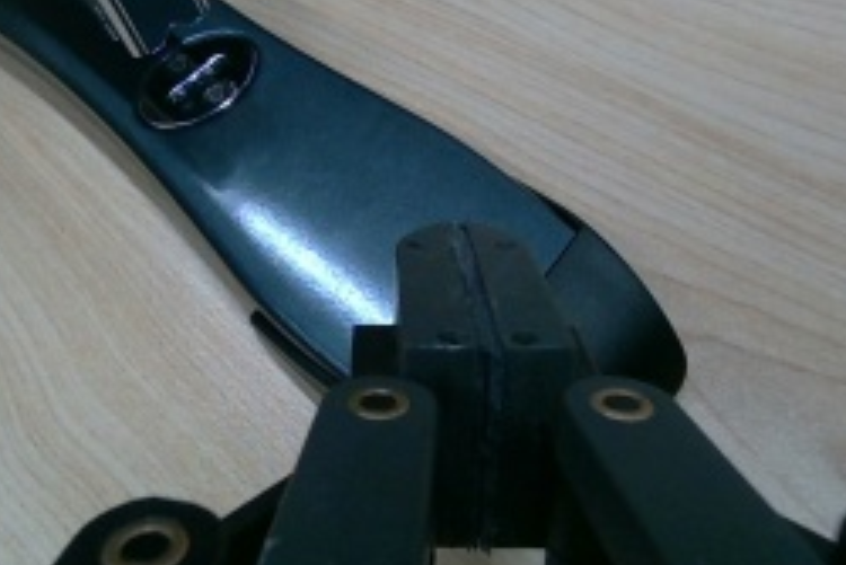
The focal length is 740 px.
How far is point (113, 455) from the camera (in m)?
0.13
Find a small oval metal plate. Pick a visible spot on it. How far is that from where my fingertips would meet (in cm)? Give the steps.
Where the fingertips would meet: at (452, 279), depth ≈ 11.2 cm
Small oval metal plate: at (204, 72), depth ≈ 15.3 cm
Ahead = object depth - fingertip depth = 15.3 - 11.2 = 4.1 cm
Right of the fingertips ≈ -4.8 cm
Down from the fingertips ≈ -4.0 cm
Distance = √(ahead² + right² + down²) = √(4.1² + (-4.8)² + (-4.0)²) = 7.5 cm
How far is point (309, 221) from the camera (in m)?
0.13
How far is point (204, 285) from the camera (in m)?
0.14
